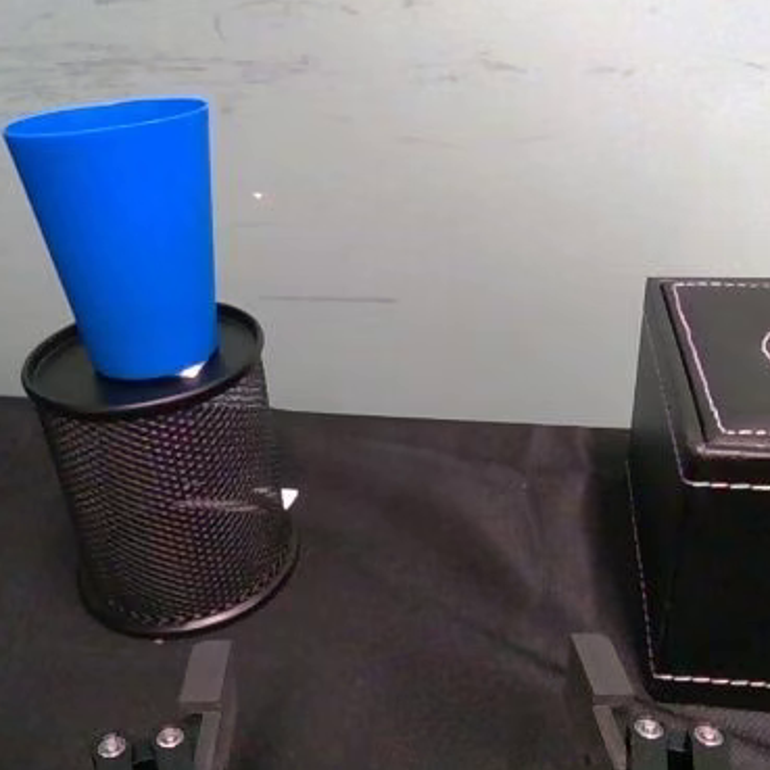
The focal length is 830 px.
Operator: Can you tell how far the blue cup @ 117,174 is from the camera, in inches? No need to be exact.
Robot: 9 in
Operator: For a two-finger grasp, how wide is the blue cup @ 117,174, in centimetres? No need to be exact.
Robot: 5 cm
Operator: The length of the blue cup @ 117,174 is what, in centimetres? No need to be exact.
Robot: 9 cm
